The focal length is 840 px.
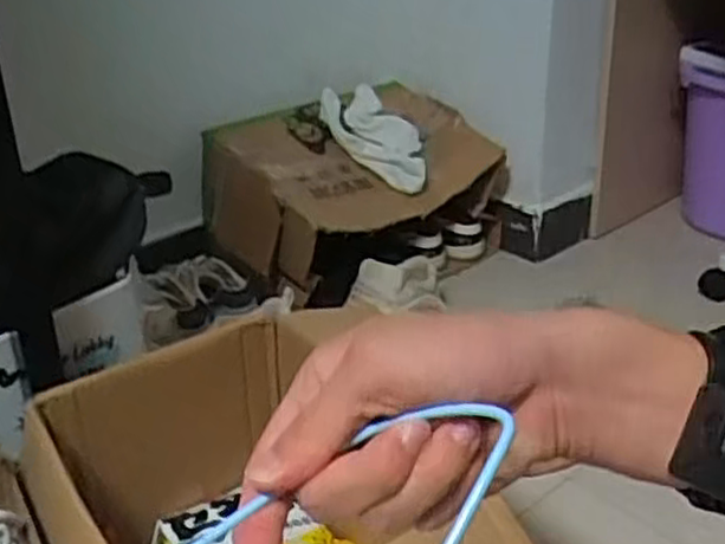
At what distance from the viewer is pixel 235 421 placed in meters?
0.866

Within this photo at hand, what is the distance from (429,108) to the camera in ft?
6.108

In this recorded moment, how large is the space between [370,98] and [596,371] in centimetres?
152.0

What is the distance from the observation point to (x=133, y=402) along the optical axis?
0.792 metres

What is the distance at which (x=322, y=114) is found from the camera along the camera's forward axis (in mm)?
1686

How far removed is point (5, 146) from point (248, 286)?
0.763 metres

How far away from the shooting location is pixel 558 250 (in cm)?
176.8

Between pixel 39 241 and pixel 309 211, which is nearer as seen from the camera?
pixel 39 241

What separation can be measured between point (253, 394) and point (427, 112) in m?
1.170

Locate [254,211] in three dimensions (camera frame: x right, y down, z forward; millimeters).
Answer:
(-181, -102, 1418)

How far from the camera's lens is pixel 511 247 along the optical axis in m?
1.762

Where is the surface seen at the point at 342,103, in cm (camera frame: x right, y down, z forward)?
(-4.1, -34.3, 171.3)

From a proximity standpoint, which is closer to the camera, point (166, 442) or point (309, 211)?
point (166, 442)

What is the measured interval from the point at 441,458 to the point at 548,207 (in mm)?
1461

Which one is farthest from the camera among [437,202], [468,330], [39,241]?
[437,202]

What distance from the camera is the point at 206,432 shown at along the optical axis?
2.800 feet

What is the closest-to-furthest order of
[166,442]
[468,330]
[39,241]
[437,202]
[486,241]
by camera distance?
[468,330] < [39,241] < [166,442] < [437,202] < [486,241]

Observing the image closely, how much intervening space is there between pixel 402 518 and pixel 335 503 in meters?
0.024

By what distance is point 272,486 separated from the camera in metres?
0.289

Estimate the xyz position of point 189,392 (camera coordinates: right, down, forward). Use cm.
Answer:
(-16.9, 11.7, 82.7)

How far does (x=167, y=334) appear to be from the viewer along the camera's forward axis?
3.961 feet

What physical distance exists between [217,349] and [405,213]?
74.9 centimetres

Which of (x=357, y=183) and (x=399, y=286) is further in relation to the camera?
(x=357, y=183)
